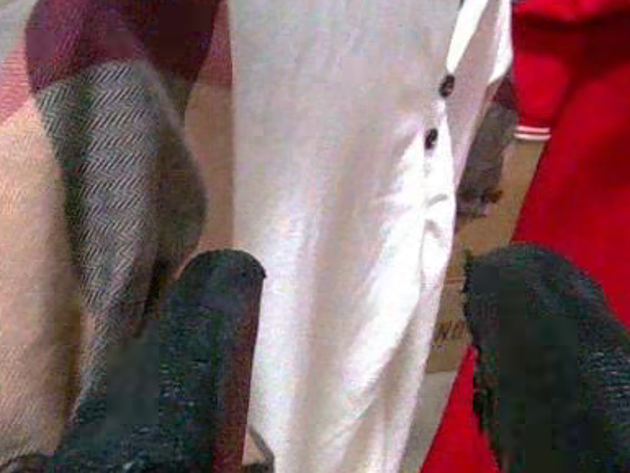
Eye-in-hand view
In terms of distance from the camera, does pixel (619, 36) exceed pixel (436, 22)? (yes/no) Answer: Yes.
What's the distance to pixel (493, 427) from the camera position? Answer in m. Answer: 0.082 meters.
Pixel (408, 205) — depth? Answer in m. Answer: 0.299 meters.
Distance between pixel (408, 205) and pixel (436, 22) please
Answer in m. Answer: 0.082 meters.
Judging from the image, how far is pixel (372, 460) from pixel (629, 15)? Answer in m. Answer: 0.303 meters.
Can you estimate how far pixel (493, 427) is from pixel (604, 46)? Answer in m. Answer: 0.395 meters.
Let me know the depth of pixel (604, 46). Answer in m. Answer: 0.412 meters.
